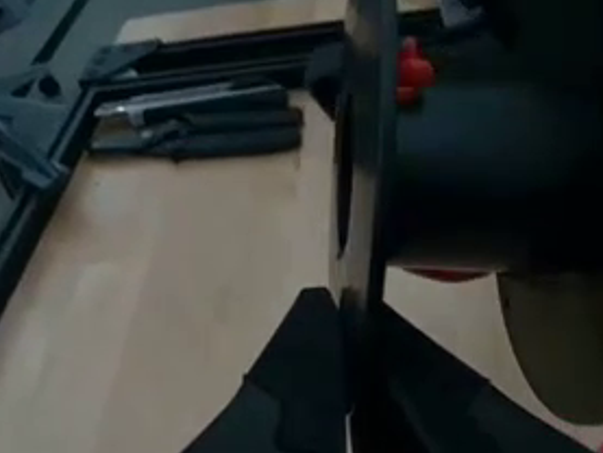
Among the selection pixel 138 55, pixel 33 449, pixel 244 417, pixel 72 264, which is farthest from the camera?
pixel 138 55

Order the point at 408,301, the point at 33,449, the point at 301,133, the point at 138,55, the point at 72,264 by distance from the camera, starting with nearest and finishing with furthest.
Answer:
the point at 33,449 → the point at 408,301 → the point at 72,264 → the point at 301,133 → the point at 138,55

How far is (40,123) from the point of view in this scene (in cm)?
207.9

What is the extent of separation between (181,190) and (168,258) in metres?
0.068

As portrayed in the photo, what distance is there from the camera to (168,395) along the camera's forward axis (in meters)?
0.347

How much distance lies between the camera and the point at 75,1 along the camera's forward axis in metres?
2.922

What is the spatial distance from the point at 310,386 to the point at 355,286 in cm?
2.1

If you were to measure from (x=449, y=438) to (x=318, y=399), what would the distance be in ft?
0.045

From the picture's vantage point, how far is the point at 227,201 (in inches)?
18.02

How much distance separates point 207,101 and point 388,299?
23.4 cm

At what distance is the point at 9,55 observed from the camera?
8.514 ft

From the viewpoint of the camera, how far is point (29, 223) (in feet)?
1.476

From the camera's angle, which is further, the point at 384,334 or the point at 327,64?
the point at 327,64

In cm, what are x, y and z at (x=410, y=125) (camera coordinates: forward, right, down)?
(11.1, 1.7, -1.6)

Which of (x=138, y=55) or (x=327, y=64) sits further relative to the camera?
(x=138, y=55)

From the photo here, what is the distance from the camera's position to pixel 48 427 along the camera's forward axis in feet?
1.123

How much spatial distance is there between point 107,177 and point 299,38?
0.197m

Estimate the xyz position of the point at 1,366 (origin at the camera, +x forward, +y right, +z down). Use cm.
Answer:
(37.9, -16.3, 7.6)

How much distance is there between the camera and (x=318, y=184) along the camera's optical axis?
45.6cm

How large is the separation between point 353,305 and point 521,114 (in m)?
0.045

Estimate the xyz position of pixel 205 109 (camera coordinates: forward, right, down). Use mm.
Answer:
(527, -72, -88)

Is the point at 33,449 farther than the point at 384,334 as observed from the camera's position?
Yes

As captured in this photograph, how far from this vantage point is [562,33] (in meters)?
0.123
